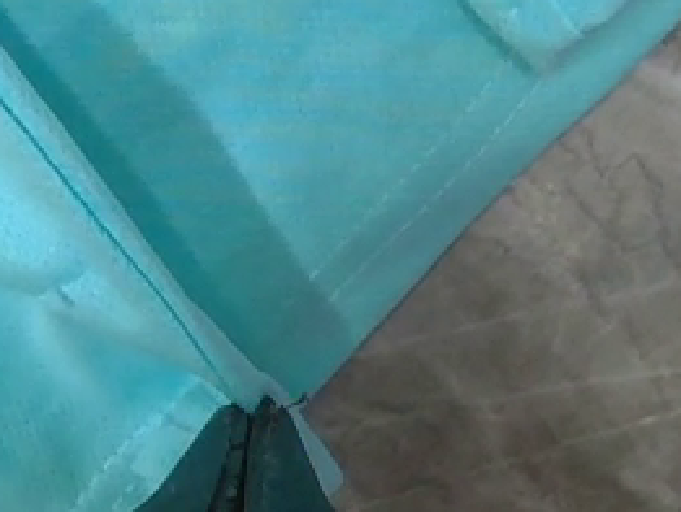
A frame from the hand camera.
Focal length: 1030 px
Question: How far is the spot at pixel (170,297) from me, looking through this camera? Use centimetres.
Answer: 14.8 cm

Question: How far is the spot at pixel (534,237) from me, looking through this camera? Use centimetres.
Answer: 17.5 cm

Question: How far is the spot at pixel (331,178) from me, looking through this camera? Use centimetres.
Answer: 16.3 cm

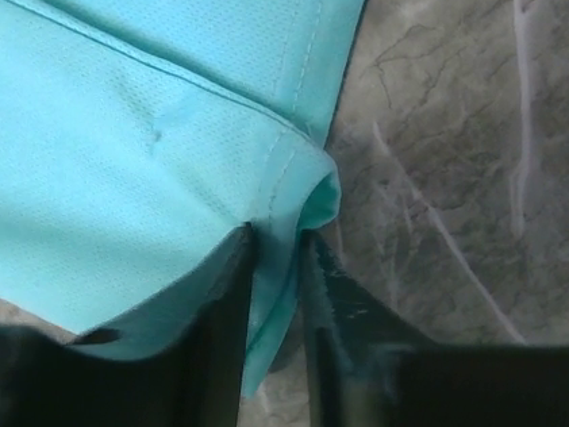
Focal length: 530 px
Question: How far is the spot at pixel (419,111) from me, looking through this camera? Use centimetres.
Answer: 13.5 cm

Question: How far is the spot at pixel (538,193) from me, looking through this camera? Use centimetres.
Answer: 13.7 cm

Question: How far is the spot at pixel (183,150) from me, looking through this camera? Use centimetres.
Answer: 14.3 cm

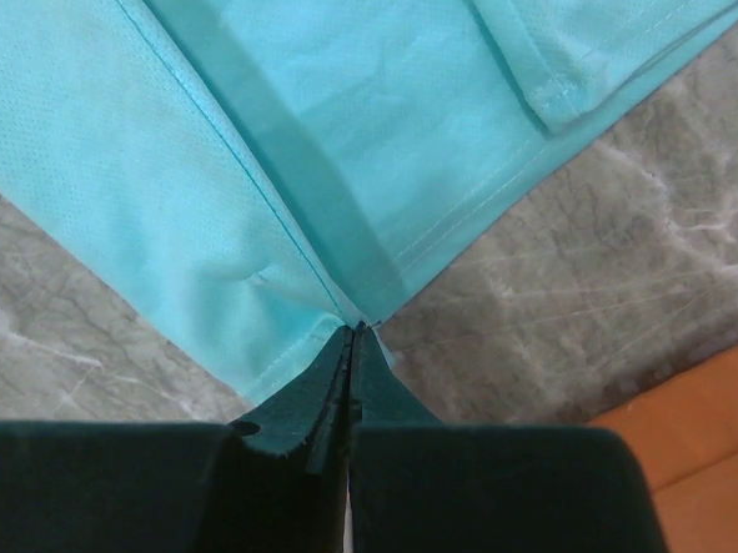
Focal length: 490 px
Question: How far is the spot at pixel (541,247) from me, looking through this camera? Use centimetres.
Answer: 18.4 cm

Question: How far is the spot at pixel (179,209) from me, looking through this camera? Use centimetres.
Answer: 15.1 cm

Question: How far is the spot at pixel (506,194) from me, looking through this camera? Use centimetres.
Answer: 17.2 cm

